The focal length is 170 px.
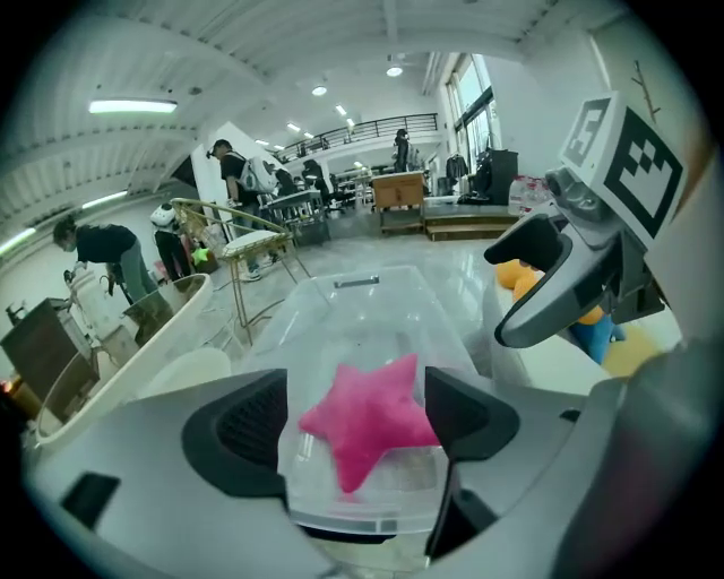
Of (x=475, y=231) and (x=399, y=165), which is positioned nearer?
(x=475, y=231)

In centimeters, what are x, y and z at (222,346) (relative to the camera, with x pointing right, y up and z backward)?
(-80.0, -36.0, -81.5)

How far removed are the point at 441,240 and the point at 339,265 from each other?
1.13 metres

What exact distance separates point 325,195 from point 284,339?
3.25 m

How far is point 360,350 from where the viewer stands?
634mm

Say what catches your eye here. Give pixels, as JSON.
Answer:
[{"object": "gold wire chair", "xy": [244, 244]}]

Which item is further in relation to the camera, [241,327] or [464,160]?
[464,160]

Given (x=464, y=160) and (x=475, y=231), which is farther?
(x=464, y=160)

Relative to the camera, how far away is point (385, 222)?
2.39 m

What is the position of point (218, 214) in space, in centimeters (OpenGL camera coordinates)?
(-284.6, 143.5, -276.1)

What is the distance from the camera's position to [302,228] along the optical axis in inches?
100.96

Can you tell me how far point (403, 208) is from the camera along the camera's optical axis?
2.25 meters

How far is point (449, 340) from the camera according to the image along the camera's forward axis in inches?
12.31

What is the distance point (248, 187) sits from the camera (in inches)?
54.75

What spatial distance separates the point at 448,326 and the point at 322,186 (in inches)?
133.45

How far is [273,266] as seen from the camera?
203.1cm

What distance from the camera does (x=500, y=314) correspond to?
34.7 centimetres

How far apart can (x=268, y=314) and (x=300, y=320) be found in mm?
621
